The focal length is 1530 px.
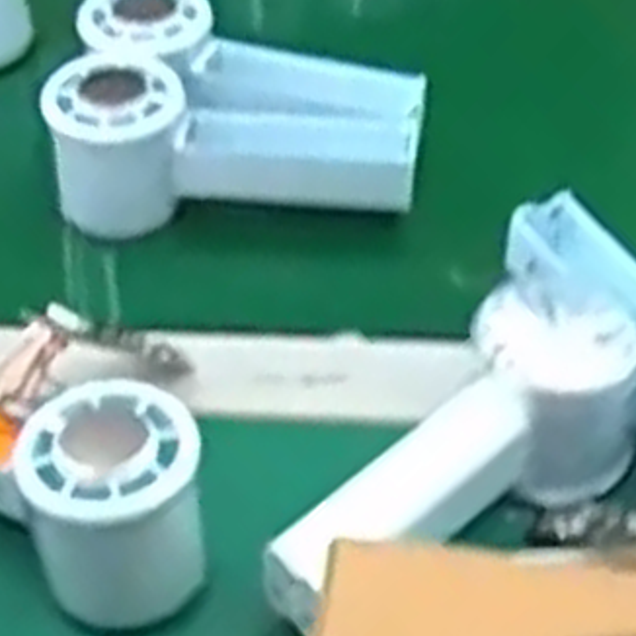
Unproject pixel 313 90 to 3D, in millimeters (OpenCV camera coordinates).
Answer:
(-2, -97, 652)

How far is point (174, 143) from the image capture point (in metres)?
0.623

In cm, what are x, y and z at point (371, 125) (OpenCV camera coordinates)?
(2.2, -7.9, 62.8)

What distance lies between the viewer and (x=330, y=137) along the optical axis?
2.066 ft

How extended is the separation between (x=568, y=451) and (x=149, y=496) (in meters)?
0.153

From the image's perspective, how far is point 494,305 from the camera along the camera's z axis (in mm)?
533

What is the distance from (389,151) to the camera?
626 millimetres

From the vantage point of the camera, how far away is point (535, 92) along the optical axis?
0.921 metres

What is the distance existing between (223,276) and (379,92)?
0.355ft

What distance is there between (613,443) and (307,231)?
18.7 cm

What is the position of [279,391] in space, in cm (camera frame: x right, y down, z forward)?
(-1.5, 2.7, 58.2)

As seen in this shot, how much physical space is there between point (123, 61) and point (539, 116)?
356mm

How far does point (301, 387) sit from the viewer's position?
584 mm

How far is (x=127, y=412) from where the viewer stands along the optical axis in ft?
1.604

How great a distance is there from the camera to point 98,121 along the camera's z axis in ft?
1.962

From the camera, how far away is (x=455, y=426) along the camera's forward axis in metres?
0.504
